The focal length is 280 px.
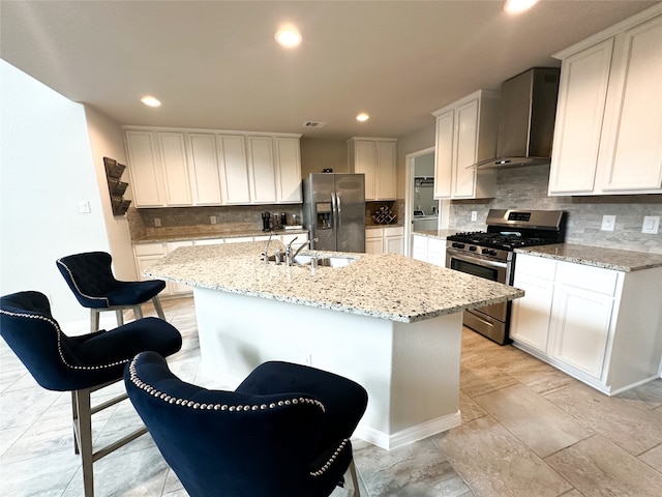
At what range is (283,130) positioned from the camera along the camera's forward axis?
13.5 ft

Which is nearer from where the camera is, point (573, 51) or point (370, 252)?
point (573, 51)

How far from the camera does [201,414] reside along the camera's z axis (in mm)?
511

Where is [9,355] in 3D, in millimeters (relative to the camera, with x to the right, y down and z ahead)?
(-2947, 982, 2553)

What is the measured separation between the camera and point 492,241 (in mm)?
2496

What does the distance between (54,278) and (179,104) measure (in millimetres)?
2202

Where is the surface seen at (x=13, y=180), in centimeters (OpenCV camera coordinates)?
(-301, -64, 264)

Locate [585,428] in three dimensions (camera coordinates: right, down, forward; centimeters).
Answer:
(143, 100, 156)

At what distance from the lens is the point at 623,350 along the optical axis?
5.86ft

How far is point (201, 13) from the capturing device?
1.58m

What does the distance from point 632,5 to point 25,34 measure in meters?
3.62

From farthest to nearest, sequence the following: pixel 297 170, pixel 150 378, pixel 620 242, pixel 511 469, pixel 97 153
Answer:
pixel 297 170 > pixel 97 153 > pixel 620 242 > pixel 511 469 > pixel 150 378

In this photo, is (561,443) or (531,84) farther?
(531,84)

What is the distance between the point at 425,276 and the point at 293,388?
2.89 ft

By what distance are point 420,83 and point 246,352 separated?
2702 mm

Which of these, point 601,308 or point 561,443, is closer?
point 561,443

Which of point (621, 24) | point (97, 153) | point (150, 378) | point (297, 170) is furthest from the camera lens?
point (297, 170)

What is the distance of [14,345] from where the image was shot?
1041 millimetres

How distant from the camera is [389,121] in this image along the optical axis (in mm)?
3758

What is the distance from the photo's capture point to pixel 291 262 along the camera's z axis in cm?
192

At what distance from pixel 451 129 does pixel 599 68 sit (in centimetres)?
137

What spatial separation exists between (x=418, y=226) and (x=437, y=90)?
398 centimetres

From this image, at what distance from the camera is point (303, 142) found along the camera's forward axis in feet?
15.4
